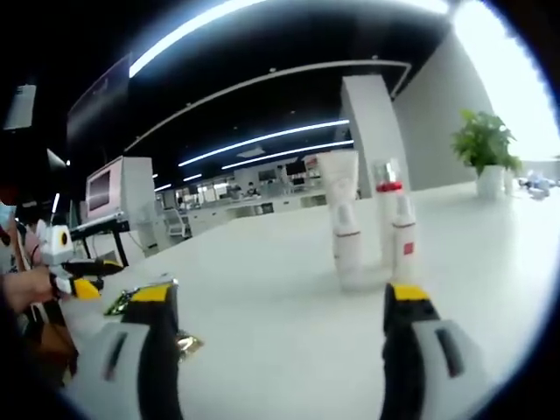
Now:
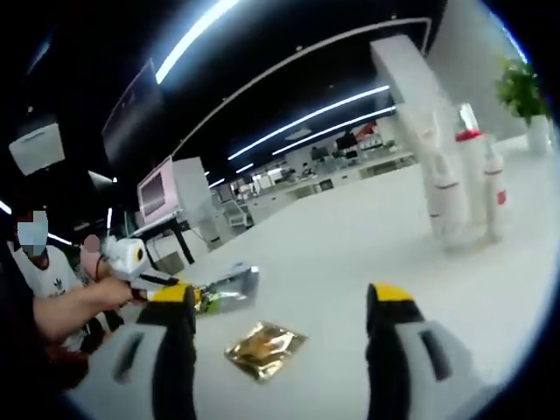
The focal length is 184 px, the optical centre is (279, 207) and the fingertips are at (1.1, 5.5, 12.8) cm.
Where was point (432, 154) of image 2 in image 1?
[338, 204]
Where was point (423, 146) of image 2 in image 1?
[334, 195]
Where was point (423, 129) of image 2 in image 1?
[338, 179]
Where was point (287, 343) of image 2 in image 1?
[188, 345]
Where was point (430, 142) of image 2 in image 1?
[342, 192]
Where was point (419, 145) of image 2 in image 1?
[331, 194]
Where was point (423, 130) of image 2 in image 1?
[338, 180]
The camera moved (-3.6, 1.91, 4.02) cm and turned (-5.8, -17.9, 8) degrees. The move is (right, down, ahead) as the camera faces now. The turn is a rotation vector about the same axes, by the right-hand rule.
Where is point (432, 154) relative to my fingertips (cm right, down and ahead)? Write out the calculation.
Match in image 1: (338, 204)
Lens distortion: too large to triangulate
Depth by eye ≈ 15.7 cm
Right of the camera ≈ 18.6 cm
Down from the camera ≈ -6.4 cm
Offset = (right, down, depth) - fingertips = (18.6, -6.4, 15.7) - (1.1, 5.5, 12.8) = (17.5, -11.9, 2.9) cm
Would the fingertips close on that exact spot? no
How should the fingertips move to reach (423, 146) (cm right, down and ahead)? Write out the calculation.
Match in image 1: (334, 195)
Lens distortion: too large to triangulate
Depth by eye ≈ 16.3 cm
Right of the camera ≈ 17.7 cm
Down from the camera ≈ -7.4 cm
Offset = (right, down, depth) - fingertips = (17.7, -7.4, 16.3) - (1.1, 5.5, 12.8) = (16.6, -12.9, 3.5) cm
Would the fingertips close on that exact spot? no
